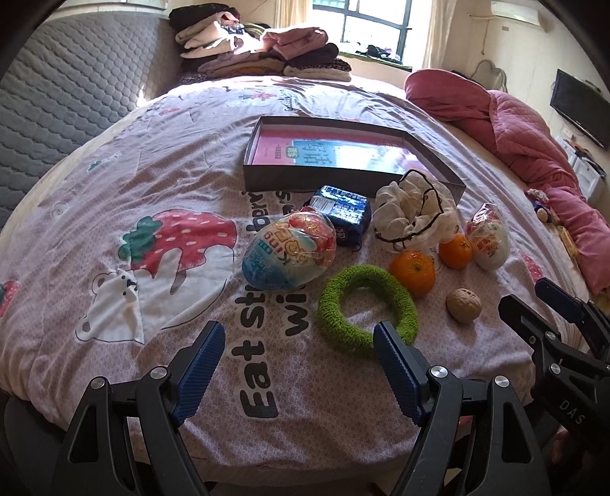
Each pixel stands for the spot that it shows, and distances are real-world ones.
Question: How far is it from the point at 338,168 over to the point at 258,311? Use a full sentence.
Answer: From the point at 338,168 to the point at 258,311 it is 17.3 centimetres.

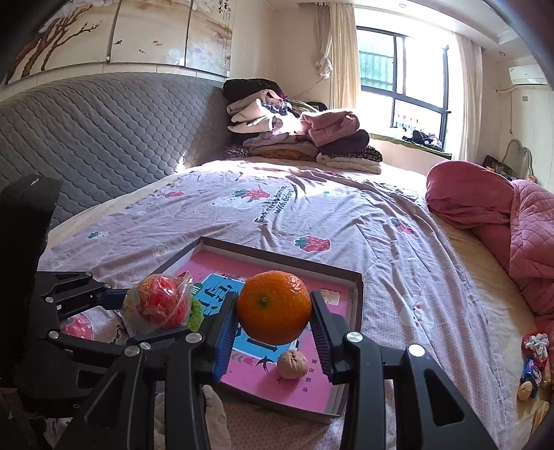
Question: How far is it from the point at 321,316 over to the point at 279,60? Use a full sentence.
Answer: From the point at 321,316 to the point at 279,60 it is 308.0 centimetres.

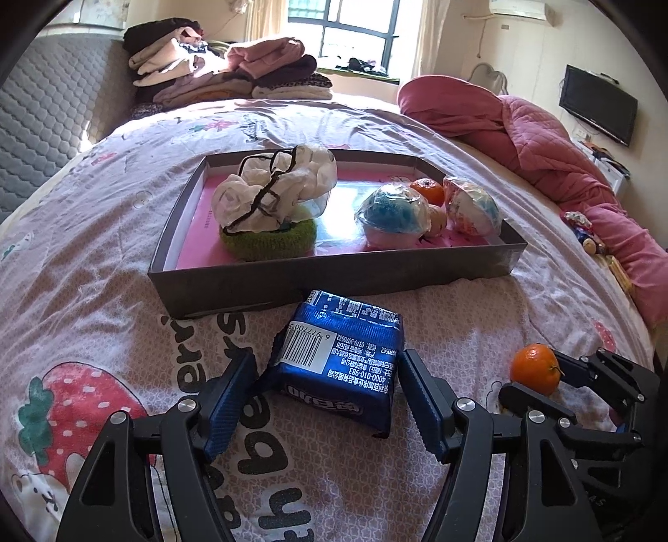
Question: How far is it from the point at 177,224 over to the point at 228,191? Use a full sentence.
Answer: From the point at 177,224 to the point at 228,191 it is 6.5 centimetres.

